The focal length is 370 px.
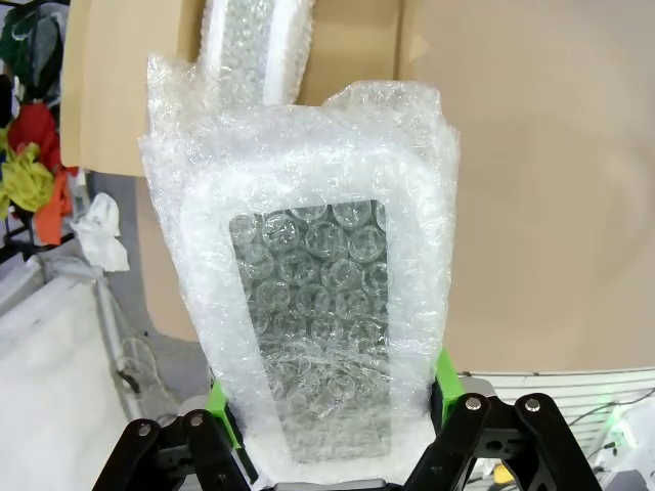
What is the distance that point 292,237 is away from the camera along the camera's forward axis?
9.1cm

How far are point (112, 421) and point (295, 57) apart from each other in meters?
1.909

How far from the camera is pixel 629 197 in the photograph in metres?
0.347

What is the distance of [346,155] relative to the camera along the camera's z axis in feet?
0.275

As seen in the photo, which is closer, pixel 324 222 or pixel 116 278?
pixel 324 222

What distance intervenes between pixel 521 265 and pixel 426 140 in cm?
35.7

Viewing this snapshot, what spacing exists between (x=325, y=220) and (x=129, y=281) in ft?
5.423

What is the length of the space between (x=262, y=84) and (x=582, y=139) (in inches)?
13.28

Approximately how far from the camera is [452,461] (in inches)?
2.98

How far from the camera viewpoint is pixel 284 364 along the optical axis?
10.8 centimetres

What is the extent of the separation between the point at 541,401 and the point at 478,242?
312 mm

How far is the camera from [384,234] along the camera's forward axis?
3.63 inches

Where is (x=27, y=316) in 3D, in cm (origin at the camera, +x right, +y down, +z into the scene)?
(-120.0, 25.9, 110.3)

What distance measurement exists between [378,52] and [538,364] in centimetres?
43.3

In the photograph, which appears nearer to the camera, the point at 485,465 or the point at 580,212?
the point at 580,212

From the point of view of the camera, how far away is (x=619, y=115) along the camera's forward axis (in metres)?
0.315

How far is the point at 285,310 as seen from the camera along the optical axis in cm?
10.0

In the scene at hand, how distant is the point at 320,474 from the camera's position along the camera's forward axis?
13.2 centimetres

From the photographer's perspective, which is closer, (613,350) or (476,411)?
(476,411)

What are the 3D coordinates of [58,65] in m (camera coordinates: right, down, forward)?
(-1.023, -0.697, 1.003)

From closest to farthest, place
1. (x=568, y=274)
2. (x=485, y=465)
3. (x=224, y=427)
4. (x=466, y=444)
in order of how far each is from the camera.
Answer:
(x=466, y=444), (x=224, y=427), (x=568, y=274), (x=485, y=465)

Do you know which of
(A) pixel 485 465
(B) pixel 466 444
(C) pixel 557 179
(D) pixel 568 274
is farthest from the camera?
(A) pixel 485 465

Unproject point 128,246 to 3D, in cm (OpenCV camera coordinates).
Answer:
(-84.6, -2.1, 140.0)
